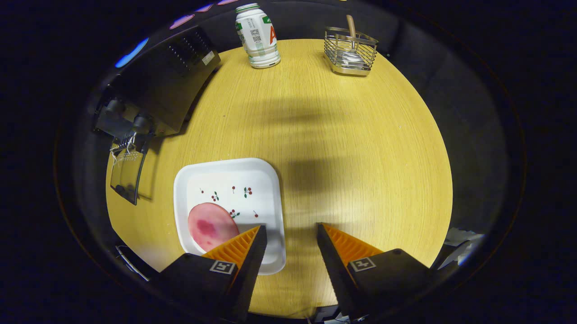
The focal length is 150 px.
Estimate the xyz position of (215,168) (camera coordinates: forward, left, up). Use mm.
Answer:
(178, 102, -2)

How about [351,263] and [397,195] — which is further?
[397,195]

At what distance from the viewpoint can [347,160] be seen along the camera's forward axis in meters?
0.169

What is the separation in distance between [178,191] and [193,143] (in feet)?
0.304

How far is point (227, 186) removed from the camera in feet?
0.574

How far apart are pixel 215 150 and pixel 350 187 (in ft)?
0.620

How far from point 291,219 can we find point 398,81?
0.356 m

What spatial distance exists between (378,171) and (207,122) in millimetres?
269

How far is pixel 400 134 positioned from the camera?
0.167 metres

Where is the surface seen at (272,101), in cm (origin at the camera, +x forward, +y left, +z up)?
(19.9, 2.9, 11.4)

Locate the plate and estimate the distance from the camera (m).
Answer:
(270, 188), 0.170 m

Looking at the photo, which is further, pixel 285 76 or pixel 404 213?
pixel 285 76

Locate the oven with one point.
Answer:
(157, 85)

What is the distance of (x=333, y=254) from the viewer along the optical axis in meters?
0.087

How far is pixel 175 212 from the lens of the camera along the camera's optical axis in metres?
0.161

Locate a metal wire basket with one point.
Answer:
[350,51]

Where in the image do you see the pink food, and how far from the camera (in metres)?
(209, 225), 0.160 metres

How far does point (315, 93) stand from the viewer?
7.70 inches

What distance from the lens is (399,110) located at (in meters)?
0.175

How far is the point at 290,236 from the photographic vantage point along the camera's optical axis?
0.157 m

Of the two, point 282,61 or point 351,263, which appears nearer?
point 351,263

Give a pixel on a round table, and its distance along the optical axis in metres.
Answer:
(342, 148), 0.173 metres

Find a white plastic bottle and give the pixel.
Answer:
(257, 36)
